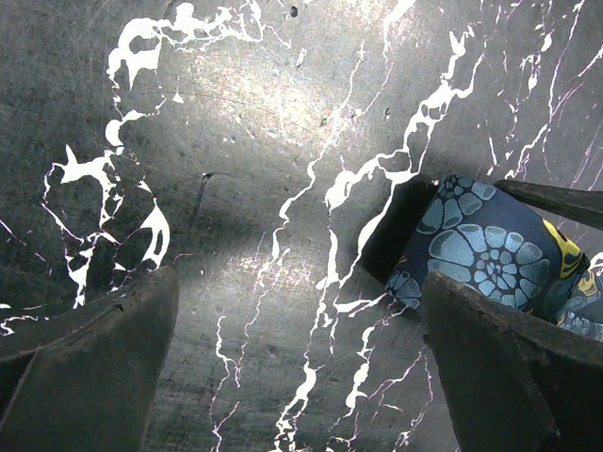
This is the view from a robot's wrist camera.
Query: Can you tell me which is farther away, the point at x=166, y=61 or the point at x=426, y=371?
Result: the point at x=426, y=371
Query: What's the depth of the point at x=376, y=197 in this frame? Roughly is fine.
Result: about 210 mm
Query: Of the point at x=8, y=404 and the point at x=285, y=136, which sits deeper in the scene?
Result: the point at x=285, y=136
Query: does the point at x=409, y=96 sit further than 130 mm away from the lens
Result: yes
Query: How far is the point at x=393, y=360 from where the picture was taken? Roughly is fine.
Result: about 241 mm
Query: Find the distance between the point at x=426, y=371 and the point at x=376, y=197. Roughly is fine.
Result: about 121 mm
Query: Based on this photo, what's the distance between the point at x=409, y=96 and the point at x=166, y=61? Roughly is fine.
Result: about 115 mm
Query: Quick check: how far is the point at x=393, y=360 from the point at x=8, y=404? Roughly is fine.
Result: about 210 mm
